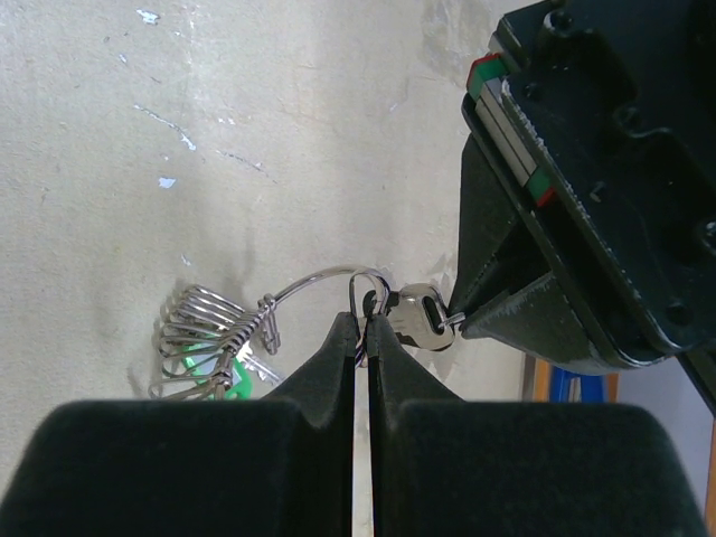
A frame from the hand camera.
What's the 3D distance the surface at x=363, y=497 to the surface at x=83, y=165? No need to be exact. -> 0.26 m.
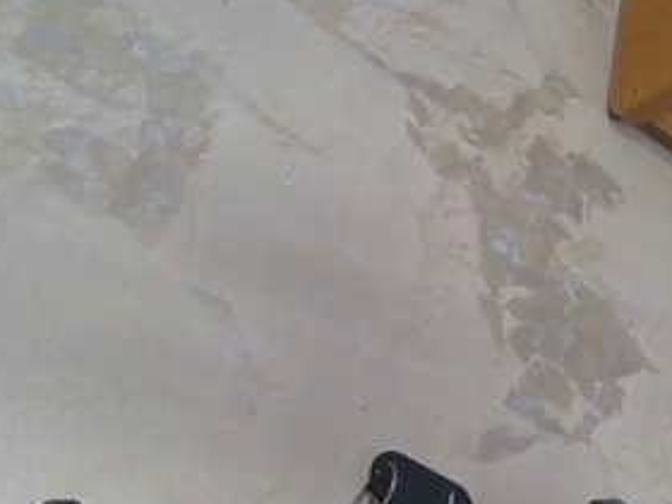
What's the 3D distance the surface at x=618, y=8 to the surface at x=433, y=157? No need to be exact. -> 0.18 m.
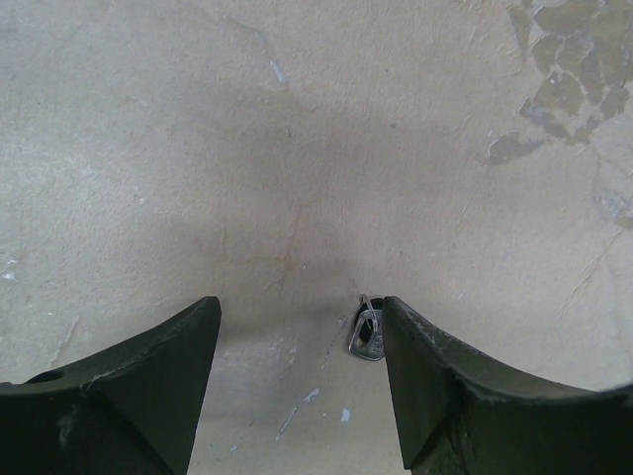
What's the 3D distance the surface at x=190, y=452 to the surface at x=436, y=398? No need to be exact. -> 0.08 m.
